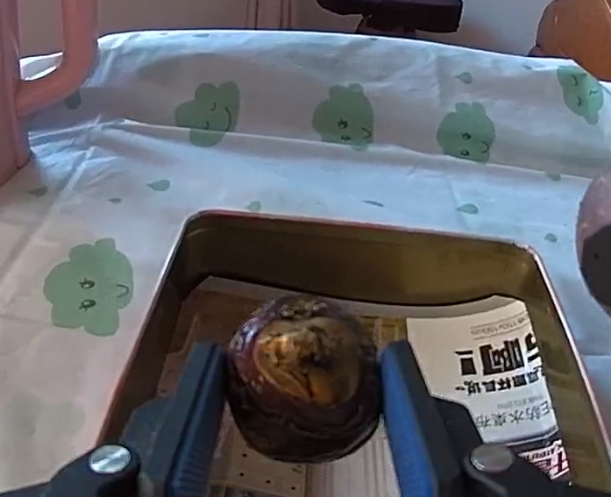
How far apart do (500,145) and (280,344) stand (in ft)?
1.059

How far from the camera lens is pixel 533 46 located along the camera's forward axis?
2021mm

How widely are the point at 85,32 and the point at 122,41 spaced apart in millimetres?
90

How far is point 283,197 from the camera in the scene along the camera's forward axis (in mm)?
307

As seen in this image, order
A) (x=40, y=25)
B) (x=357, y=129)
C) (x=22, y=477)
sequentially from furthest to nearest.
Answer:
(x=40, y=25)
(x=357, y=129)
(x=22, y=477)

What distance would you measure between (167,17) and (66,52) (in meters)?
1.548

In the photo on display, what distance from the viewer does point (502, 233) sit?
0.303 m

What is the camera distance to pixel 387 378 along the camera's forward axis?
0.110m

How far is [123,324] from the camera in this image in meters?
0.224

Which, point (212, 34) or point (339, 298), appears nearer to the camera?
point (339, 298)

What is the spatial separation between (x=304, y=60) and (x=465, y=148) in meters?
0.137

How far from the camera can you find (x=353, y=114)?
37.4cm

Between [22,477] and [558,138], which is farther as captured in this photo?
[558,138]

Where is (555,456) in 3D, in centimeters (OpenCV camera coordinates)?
(9.0, 7.6, 17.0)

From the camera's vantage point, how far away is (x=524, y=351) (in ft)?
0.693

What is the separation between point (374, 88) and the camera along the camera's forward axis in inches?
14.85

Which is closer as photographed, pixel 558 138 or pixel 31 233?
pixel 31 233

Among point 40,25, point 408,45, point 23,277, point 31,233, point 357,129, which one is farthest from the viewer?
point 40,25

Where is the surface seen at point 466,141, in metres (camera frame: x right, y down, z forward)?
(0.120, -0.079, 0.381)

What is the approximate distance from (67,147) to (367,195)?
0.209 m

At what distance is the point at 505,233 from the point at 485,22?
2.322 meters

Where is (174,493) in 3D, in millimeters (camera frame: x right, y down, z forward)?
(-20, 38, 74)

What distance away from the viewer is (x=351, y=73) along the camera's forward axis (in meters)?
0.381
